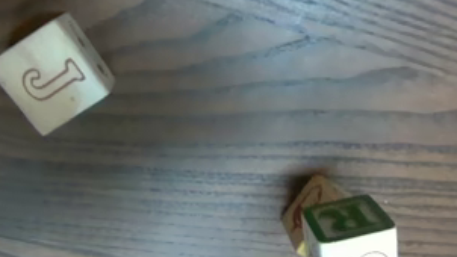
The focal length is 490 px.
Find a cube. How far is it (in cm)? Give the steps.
Position in the image: (50, 71)
Endpoints: (25, 37), (78, 112)
Size in pixels = sqrt((78 - 25)**2 + (112 - 37)**2) = 92 px
True size ~ 2.9 cm
Depth = focal length * true size / size in pixels = 490 * 2.9 / 92 = 15.4 cm
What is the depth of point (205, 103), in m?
0.212
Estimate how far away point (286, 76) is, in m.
0.212
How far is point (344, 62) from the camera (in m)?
0.213
